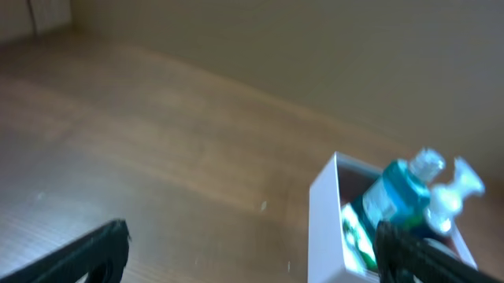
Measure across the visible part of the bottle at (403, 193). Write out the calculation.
Physical size ≈ 7.4 cm
Opposite edges: (389, 166), (415, 214)
Apparent size = √((415 - 389)² + (214 - 166)²) = 55 px
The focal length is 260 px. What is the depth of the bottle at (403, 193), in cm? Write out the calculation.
Depth = focal length · physical size / apparent size = 260 · 7.4 / 55 = 35.0 cm
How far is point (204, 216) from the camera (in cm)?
36.3
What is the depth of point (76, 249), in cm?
6.9
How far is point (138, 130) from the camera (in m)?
0.447
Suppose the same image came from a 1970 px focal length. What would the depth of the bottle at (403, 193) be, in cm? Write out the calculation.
Depth = focal length · physical size / apparent size = 1970 · 7.4 / 55 = 265.1 cm
